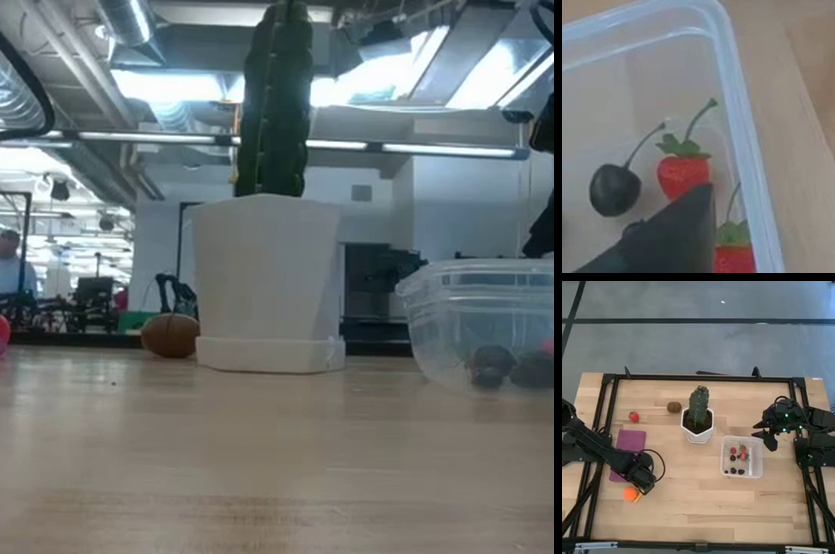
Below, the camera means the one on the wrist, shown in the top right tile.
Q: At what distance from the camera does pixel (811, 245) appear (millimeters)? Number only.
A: 209
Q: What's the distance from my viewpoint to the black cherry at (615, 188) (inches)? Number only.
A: 9.0
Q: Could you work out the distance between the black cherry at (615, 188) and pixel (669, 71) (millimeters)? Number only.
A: 59
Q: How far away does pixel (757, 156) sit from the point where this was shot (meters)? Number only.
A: 0.155
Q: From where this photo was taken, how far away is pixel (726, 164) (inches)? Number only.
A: 9.3
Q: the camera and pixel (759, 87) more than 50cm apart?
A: no
